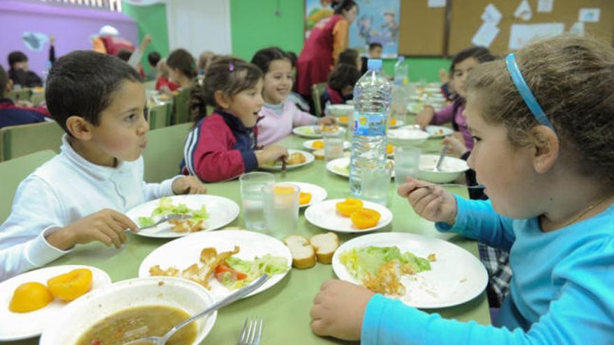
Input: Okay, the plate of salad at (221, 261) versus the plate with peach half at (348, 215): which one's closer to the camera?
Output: The plate of salad
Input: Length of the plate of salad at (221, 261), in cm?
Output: Roughly 23.2 centimeters
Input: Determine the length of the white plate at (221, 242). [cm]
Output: Roughly 24.2 centimeters
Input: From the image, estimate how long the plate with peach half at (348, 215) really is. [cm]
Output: Roughly 16.3 centimeters
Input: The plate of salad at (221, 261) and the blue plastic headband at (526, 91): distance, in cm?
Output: Roughly 48.7 centimeters
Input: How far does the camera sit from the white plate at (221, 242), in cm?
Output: Roughly 82.6 centimeters
